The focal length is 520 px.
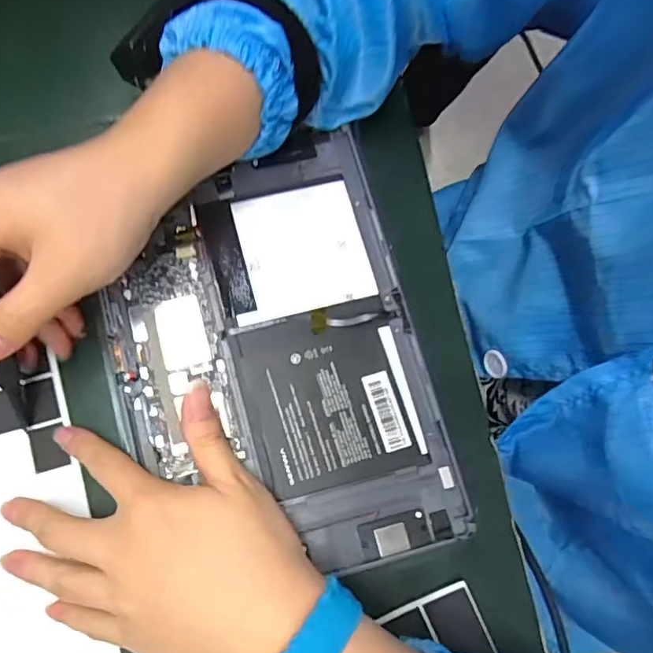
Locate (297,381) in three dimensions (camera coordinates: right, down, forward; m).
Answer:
(-0.017, 0.031, 0.284)

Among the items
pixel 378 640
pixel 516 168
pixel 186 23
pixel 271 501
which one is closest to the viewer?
pixel 378 640

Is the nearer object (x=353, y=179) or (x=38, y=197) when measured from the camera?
(x=38, y=197)

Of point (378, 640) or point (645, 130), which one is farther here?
point (645, 130)

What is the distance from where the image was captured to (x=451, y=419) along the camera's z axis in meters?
0.32

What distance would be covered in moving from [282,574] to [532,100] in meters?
0.30

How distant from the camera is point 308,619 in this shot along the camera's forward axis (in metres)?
0.20

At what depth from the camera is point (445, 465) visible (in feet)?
0.94

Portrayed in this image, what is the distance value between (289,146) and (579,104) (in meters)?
0.16

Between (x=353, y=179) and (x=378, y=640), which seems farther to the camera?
(x=353, y=179)

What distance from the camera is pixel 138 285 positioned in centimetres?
28.7

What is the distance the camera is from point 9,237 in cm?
21.6

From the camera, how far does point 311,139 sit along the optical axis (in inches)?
12.78

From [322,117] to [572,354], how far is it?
202 mm

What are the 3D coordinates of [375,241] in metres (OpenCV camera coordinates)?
(0.027, -0.048, 0.313)

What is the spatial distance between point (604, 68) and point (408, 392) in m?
0.18

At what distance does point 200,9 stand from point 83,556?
0.27 metres

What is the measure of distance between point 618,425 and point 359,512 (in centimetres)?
13.3

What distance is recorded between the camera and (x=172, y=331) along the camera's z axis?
0.926 ft

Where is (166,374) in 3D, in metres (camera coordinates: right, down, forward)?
(-0.089, 0.027, 0.275)

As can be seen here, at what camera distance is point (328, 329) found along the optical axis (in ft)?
0.96

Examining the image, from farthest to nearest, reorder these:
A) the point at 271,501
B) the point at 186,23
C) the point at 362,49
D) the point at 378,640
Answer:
the point at 362,49 > the point at 186,23 > the point at 271,501 > the point at 378,640

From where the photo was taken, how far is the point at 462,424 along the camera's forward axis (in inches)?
12.56
